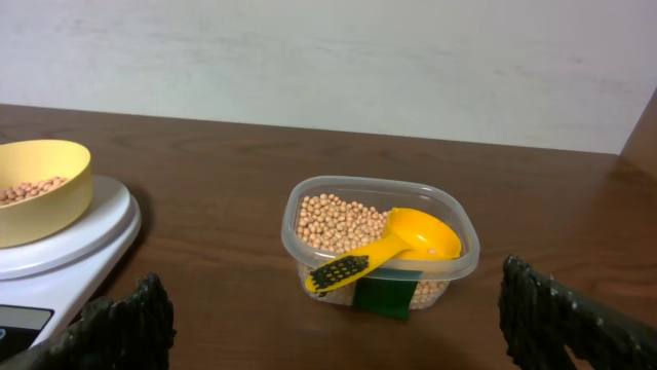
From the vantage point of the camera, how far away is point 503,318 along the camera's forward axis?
0.282 feet

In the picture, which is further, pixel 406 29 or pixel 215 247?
pixel 406 29

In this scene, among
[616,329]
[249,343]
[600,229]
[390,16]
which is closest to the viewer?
[616,329]

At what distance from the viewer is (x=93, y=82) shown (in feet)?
1.901

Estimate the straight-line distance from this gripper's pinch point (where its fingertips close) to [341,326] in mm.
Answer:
200

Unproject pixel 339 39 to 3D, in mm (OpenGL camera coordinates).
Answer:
(23, 233, -541)

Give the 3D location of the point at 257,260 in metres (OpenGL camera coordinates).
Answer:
(-0.068, -0.077, -0.330)

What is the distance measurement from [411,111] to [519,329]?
21.97 inches

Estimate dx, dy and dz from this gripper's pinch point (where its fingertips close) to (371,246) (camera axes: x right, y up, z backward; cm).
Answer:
(3.3, -1.1, -14.8)

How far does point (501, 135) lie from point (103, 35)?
71.6cm

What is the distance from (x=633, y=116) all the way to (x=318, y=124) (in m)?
0.575

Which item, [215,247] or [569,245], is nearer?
[215,247]

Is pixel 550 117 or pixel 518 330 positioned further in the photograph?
pixel 550 117

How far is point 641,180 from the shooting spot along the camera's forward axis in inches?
21.85

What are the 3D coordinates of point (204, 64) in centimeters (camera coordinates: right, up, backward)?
(-20.4, 20.1, -56.2)

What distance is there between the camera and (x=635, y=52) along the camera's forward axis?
1.794 feet

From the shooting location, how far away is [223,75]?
1.875 ft

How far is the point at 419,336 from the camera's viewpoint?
27.3cm

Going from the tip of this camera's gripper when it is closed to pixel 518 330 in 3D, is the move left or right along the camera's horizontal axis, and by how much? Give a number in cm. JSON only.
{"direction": "right", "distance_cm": 4.7}

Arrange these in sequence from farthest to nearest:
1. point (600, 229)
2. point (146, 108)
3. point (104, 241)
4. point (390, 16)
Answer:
point (146, 108), point (390, 16), point (600, 229), point (104, 241)

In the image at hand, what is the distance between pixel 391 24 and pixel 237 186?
0.351m

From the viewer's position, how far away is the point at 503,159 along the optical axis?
22.73 inches

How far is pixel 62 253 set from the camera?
0.271 metres

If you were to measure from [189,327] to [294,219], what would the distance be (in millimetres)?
119

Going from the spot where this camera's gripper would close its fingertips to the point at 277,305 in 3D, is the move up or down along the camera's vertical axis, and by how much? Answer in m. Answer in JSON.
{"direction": "down", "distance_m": 0.071}

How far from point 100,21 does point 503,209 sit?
67.5 centimetres

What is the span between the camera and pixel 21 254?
0.262m
